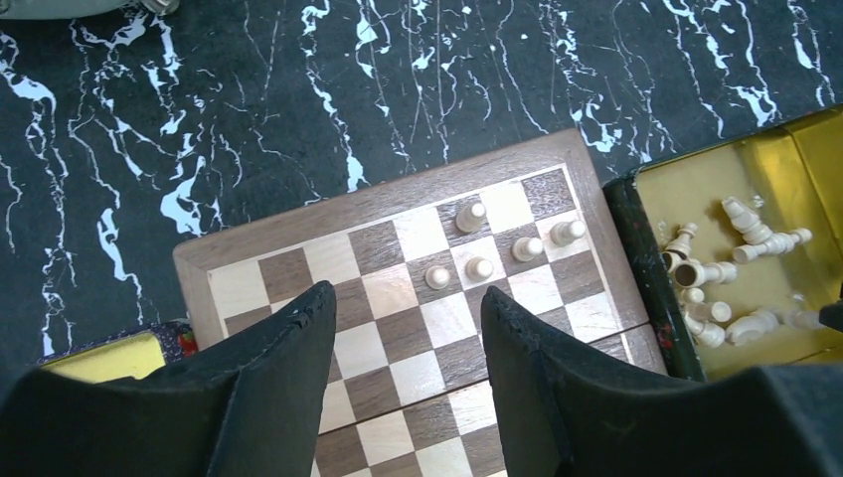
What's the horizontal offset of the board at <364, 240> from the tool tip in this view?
30 mm to the left
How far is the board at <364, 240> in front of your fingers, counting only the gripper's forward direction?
101 mm
